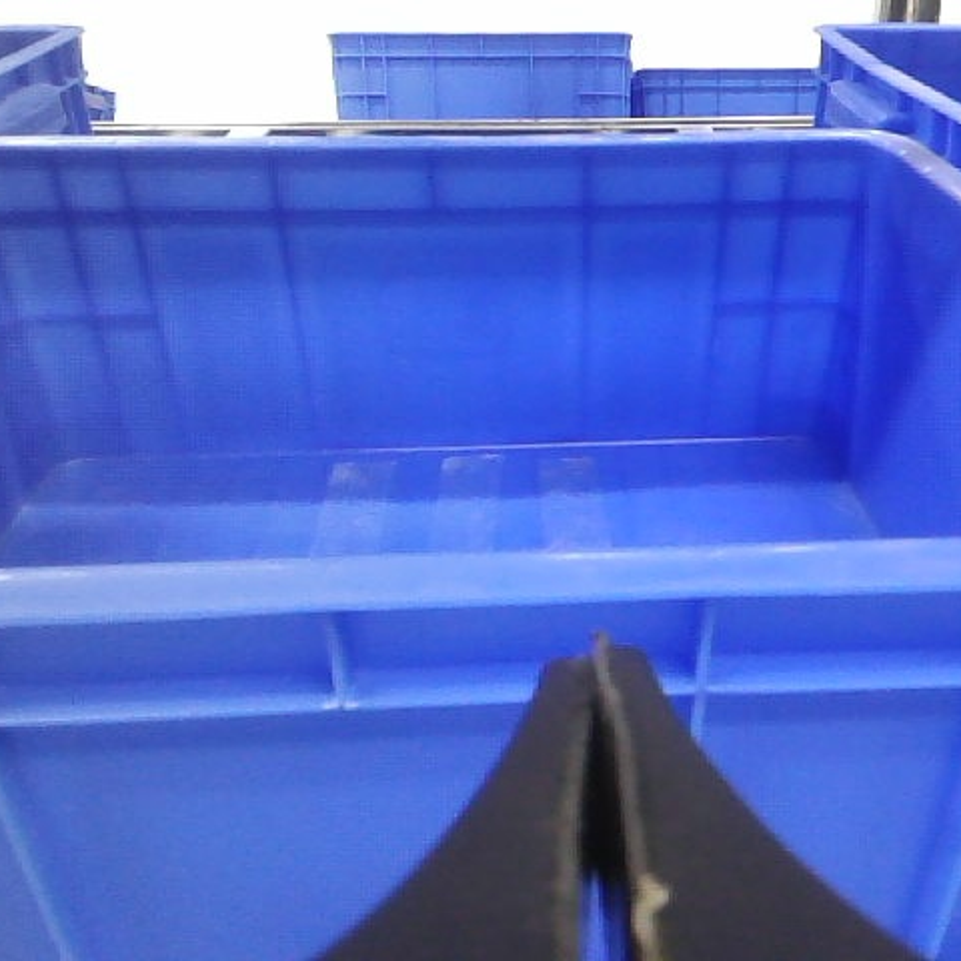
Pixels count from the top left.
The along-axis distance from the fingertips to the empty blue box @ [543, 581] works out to 5.5 centimetres.
